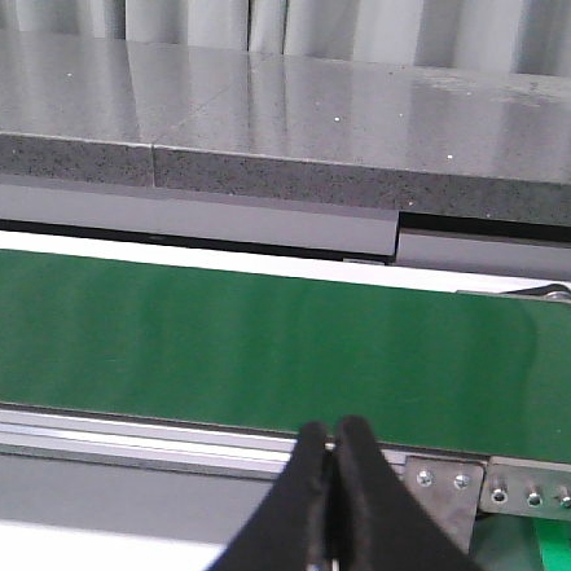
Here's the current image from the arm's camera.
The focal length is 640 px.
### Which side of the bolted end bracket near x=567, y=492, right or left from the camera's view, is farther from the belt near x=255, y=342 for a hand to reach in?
right

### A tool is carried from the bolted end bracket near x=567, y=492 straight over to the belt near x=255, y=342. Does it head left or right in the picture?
left

